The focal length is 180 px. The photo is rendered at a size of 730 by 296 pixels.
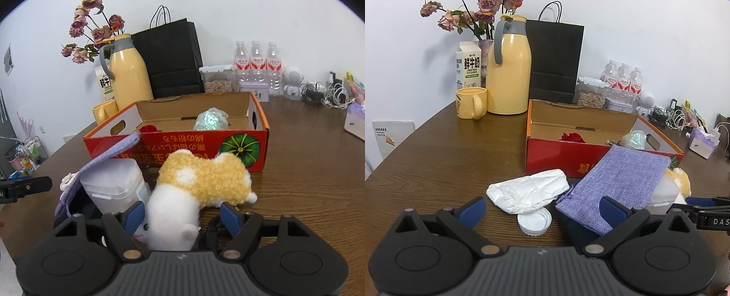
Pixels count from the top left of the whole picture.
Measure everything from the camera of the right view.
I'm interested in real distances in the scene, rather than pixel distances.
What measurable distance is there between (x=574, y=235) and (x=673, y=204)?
0.424ft

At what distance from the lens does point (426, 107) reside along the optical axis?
2.440 ft

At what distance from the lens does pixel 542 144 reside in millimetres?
261

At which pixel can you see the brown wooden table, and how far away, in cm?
(437,150), 32.4 cm

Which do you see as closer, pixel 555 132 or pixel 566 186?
pixel 566 186

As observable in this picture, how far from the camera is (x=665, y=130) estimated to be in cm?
65.6

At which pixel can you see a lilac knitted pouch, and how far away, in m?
[621,181], 0.198 m

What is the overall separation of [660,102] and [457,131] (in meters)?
0.904

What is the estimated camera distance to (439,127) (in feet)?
1.353

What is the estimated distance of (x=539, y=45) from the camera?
1.830 feet

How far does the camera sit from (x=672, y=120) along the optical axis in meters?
0.727

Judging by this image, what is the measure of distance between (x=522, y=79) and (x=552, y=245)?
454 millimetres

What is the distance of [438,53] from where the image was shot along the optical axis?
0.622 meters

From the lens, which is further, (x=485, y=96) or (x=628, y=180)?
(x=485, y=96)

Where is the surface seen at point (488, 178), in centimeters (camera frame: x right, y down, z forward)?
(-9.6, 4.8, 27.7)

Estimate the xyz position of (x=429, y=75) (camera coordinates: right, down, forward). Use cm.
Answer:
(-56.0, -35.7, 66.4)

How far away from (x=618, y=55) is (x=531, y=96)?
427 millimetres

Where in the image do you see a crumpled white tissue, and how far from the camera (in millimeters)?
(530, 190), 227 millimeters

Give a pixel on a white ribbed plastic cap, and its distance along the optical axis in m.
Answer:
(535, 221), 0.197 m

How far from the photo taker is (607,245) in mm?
61

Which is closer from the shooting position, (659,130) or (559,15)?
(559,15)
